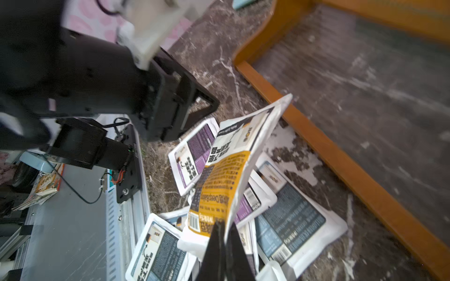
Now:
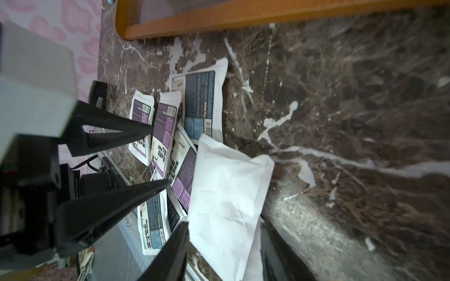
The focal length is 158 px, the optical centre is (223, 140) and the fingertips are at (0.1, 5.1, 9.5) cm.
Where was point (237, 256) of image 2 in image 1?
out of view
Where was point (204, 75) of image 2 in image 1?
[310, 209]
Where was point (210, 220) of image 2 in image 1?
out of view
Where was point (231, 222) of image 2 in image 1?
out of view
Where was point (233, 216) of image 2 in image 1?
out of view
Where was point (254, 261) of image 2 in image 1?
out of view
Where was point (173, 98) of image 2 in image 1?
[260, 188]
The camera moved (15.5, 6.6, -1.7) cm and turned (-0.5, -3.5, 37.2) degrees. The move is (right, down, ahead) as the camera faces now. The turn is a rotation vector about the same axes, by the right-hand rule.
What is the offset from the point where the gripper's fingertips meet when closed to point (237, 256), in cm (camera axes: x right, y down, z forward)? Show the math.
In image 1: out of view, so can't triangulate
Depth by eye: about 14.9 cm
Right of the camera: about 1.3 cm
Down from the camera: about 10.3 cm
From the fingertips = (right, down, depth) - fingertips = (1.3, 10.3, 14.9) - (0.1, 5.1, 9.5) = (1.2, 5.2, 5.4) cm
Between the fingers? no
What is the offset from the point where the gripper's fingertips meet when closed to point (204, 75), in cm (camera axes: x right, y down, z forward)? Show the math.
In image 1: (310, 209)
Lens distortion: small
Corrected for the turn = (310, 209) rotated by (0.5, 3.5, -37.2) degrees = (347, 138)
Shift in x = 347 - 204 = 143 px
Pixels from centre = 347 - 223 = 124 px
Depth = (focal length * move right - pixels from centre * move ahead) / shift = (158 * 15.5 - 124 * (-1.7)) / 143 = (2449 - (-210.8)) / 143 = 2659.8 / 143 = 18.6 cm
Right of the camera: about -2.3 cm
Down from the camera: about -7.2 cm
From the fingertips = (right, down, depth) - fingertips = (-2.3, -7.2, 18.6) - (0.1, 5.1, 9.5) = (-2.4, -12.3, 9.1) cm
Between the fingers? no
